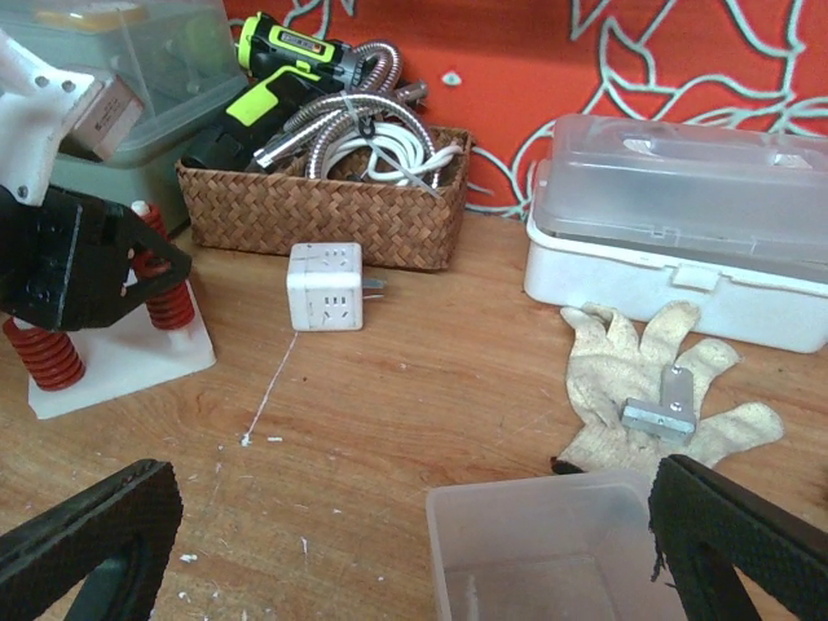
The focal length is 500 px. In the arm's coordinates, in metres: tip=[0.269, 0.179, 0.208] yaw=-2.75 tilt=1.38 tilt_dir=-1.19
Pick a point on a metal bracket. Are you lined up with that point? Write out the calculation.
Metal bracket: pixel (668, 419)
Where the gripper would land if lowered vertically: below the picture
Gap right in the picture ≈ 0.175 m
Gap up in the picture ≈ 0.166 m
Picture right, in the arm's axes = (cos(yaw), sin(yaw)) = (cos(-2.75), sin(-2.75)) = (-0.924, -0.382)
Picture up, in the arm's axes = (-sin(yaw), cos(yaw)) = (0.382, -0.924)
Move = gap right · picture right + gap up · picture up = 0.175 · (-0.924, -0.382) + 0.166 · (0.382, -0.924) = (-0.098, -0.220) m
Goal = tip + move = (0.269, 0.179) + (-0.098, -0.220) = (0.171, -0.041) m
Distance to move = √((-0.098)² + (-0.220)²) = 0.241 m
Lined up (within 0.02 m)? 0.241 ≥ 0.02, so no
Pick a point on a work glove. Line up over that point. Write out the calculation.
Work glove: pixel (613, 369)
Where the gripper would land if lowered vertically: below the picture
Gap right in the picture ≈ 0.161 m
Gap up in the picture ≈ 0.227 m
Picture right, in the arm's axes = (cos(yaw), sin(yaw)) = (cos(-2.75), sin(-2.75)) = (-0.924, -0.382)
Picture up, in the arm's axes = (-sin(yaw), cos(yaw)) = (0.382, -0.924)
Move = gap right · picture right + gap up · picture up = 0.161 · (-0.924, -0.382) + 0.227 · (0.382, -0.924) = (-0.062, -0.271) m
Goal = tip + move = (0.269, 0.179) + (-0.062, -0.271) = (0.207, -0.092) m
Distance to move = √((-0.062)² + (-0.271)²) = 0.278 m
Lined up to begin with (within 0.02 m)? 0.278 ≥ 0.02, so no
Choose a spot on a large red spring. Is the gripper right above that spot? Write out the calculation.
Large red spring: pixel (49, 356)
Where the gripper would land if lowered vertically: below the picture
Gap right in the picture ≈ -0.231 m
Gap up in the picture ≈ 0.174 m
Picture right, in the arm's axes = (cos(yaw), sin(yaw)) = (cos(-2.75), sin(-2.75)) = (-0.924, -0.382)
Picture up, in the arm's axes = (-sin(yaw), cos(yaw)) = (0.382, -0.924)
Move = gap right · picture right + gap up · picture up = -0.231 · (-0.924, -0.382) + 0.174 · (0.382, -0.924) = (0.280, -0.073) m
Goal = tip + move = (0.269, 0.179) + (0.280, -0.073) = (0.549, 0.106) m
Distance to move = √(0.280² + (-0.073)²) = 0.289 m
Lined up (within 0.02 m)? 0.289 ≥ 0.02, so no
